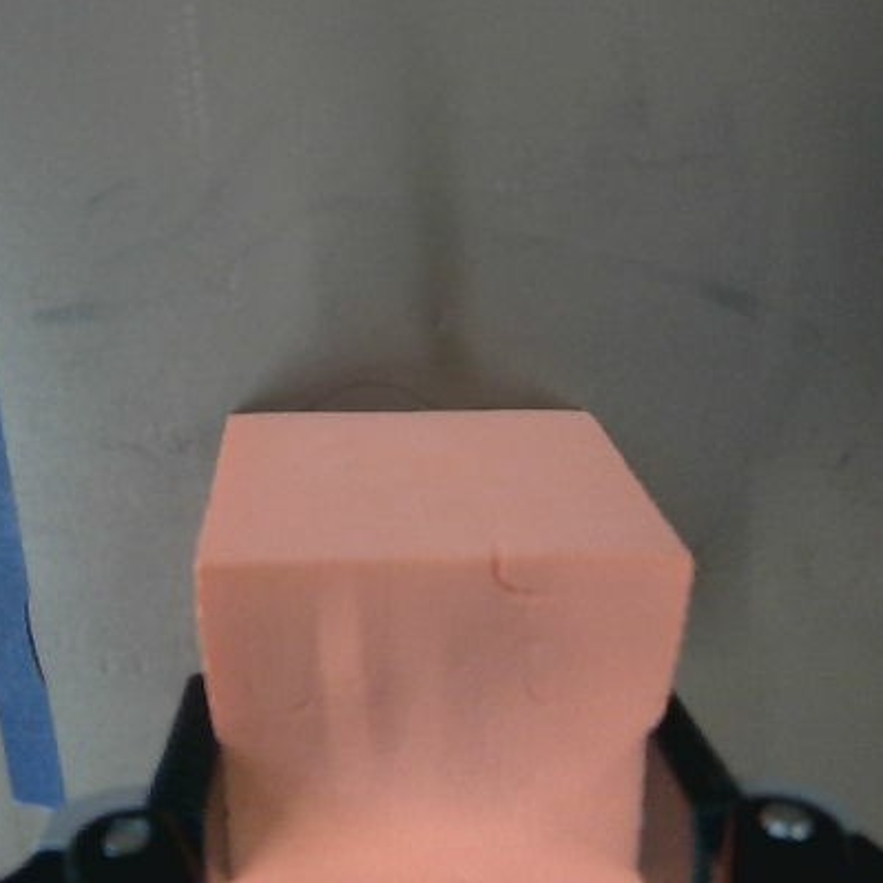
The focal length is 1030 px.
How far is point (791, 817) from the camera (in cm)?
10.8
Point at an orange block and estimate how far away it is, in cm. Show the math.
Pixel: (441, 594)
Edge pixels: (202, 647), (678, 647)
Apparent size = 678 - 202 = 476 px
True size: about 5.9 cm
Distance = focal length * true size / apparent size = 1030 * 5.9 / 476 = 12.8 cm
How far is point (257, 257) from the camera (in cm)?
16.9
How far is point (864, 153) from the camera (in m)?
0.17
